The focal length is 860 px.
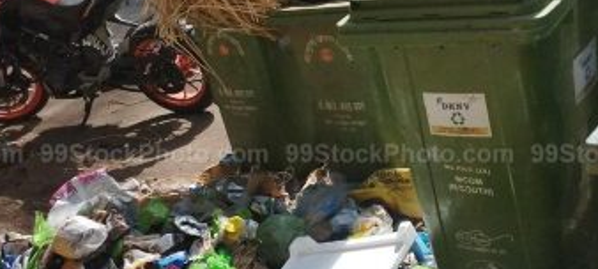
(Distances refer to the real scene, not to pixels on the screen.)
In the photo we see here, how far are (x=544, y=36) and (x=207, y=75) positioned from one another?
7.96 ft

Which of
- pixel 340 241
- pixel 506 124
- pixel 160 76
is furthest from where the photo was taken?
pixel 160 76

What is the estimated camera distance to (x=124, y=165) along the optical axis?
5413 mm

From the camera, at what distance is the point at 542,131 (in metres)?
2.52

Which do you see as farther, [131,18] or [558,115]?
[131,18]

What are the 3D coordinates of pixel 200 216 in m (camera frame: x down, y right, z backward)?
(0.38, -0.45, -3.95)

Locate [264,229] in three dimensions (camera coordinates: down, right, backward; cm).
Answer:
(41, -15, -370)

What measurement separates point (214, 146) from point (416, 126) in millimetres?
2906

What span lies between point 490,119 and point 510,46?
23cm

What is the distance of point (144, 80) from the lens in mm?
5700

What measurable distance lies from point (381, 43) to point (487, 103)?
37 cm

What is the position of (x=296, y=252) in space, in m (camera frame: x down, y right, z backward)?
(0.48, -0.01, -3.52)

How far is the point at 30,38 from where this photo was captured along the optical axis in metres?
5.77

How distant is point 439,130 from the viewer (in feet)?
8.59

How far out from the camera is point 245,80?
433 centimetres

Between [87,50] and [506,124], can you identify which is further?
[87,50]

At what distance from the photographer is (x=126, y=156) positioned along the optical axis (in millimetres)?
5563

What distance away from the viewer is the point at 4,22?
5.76 meters

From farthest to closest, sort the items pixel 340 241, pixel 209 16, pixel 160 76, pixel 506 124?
1. pixel 160 76
2. pixel 209 16
3. pixel 340 241
4. pixel 506 124

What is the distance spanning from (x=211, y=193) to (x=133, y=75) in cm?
179

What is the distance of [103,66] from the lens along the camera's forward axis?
571 centimetres

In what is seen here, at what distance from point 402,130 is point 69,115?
172 inches
